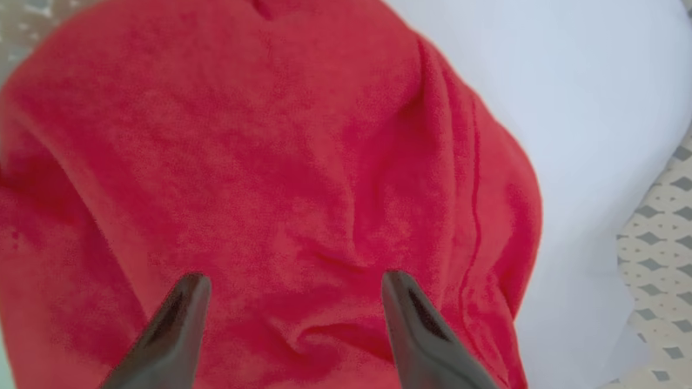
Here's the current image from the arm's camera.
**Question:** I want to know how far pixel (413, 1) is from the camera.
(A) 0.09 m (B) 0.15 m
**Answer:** (B)

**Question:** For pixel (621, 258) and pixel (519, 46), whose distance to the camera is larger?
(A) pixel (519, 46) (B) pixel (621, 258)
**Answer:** (B)

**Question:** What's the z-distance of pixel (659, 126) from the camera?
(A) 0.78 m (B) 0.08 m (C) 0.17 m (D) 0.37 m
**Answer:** (C)

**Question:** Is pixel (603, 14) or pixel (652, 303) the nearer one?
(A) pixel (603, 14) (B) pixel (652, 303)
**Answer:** (A)

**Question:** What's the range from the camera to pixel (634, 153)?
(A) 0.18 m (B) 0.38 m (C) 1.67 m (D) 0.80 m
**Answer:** (A)

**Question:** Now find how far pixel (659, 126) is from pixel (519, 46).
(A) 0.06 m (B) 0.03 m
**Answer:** (A)

